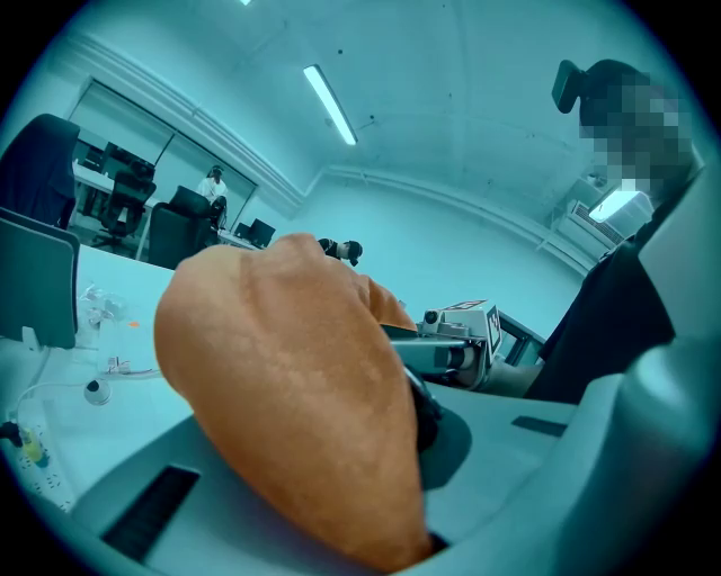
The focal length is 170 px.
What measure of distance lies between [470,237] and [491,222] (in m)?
0.437

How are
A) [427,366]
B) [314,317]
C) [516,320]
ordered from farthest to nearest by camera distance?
1. [516,320]
2. [427,366]
3. [314,317]

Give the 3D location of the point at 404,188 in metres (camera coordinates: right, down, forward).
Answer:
(0.688, -1.534, 2.357)

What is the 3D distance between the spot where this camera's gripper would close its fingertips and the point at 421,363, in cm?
5.2

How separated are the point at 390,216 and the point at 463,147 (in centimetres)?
143.5

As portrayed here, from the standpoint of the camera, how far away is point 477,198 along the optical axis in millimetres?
1831

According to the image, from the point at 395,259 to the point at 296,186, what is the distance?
87.67 inches

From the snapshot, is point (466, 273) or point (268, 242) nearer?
point (466, 273)

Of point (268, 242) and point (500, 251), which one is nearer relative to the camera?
point (500, 251)

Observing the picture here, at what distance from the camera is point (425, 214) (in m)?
2.330

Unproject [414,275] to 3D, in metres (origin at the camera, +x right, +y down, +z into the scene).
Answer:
(0.727, -0.173, 2.238)

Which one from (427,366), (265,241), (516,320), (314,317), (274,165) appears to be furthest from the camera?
(265,241)

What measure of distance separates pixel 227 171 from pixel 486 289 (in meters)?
4.483

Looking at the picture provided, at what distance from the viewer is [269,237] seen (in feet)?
10.210

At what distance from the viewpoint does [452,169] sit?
2.031 metres

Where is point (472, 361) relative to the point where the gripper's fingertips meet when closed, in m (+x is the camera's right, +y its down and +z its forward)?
(0.122, 0.032, 0.057)

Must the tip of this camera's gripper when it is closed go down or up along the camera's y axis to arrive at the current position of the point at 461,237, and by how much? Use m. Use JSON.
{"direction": "up", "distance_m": 0.746}

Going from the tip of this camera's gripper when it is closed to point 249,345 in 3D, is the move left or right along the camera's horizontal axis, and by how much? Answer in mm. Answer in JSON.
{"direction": "left", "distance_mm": 49}

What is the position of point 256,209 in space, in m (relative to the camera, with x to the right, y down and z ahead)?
(-2.001, -1.509, 2.818)

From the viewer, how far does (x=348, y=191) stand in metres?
2.864

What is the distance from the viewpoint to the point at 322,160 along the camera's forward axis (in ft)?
9.662

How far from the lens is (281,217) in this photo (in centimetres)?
324.2

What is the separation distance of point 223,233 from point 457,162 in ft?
12.121

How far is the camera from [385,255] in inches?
95.20

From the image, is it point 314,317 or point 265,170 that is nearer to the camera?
point 314,317

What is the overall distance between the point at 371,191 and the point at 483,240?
194.7 cm

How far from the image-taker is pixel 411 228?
2.360m
